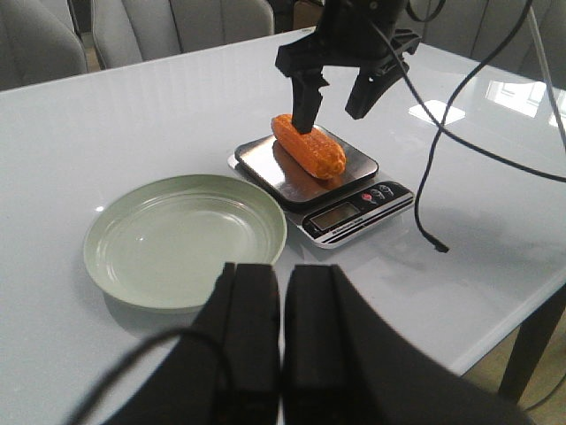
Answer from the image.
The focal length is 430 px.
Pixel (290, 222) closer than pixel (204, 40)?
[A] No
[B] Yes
B
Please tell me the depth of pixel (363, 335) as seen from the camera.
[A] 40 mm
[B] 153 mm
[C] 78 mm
C
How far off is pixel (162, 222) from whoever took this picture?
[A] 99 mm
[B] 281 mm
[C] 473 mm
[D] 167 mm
C
